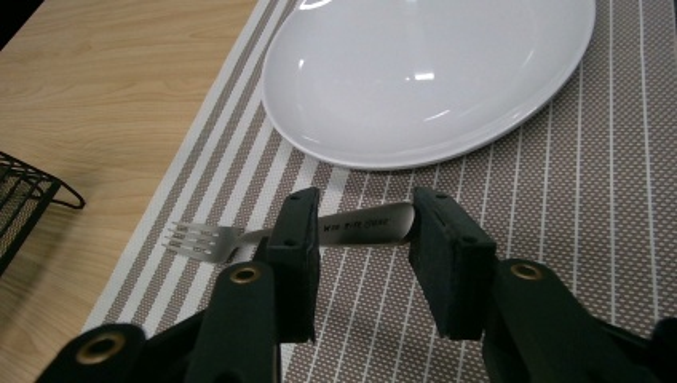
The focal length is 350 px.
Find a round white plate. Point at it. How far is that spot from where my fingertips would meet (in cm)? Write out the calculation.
Where the fingertips would meet: pixel (365, 211), depth ≈ 11.2 cm
Round white plate: pixel (404, 78), depth ≈ 22.1 cm
Forward = object depth − fingertip depth = 22.1 − 11.2 = 10.9 cm
Right of the fingertips ≈ 3.4 cm
Down from the fingertips ≈ -7.8 cm
Total distance = √(forward² + right² + down²) = √(10.9² + 3.4² + (-7.8)²) = 13.8 cm
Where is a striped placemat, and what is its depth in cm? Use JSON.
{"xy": [566, 189], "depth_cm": 15.9}
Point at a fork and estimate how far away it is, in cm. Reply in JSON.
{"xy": [203, 246], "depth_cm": 21.4}
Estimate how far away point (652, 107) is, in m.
0.162
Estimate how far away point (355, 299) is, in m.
0.170
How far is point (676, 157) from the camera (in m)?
0.150
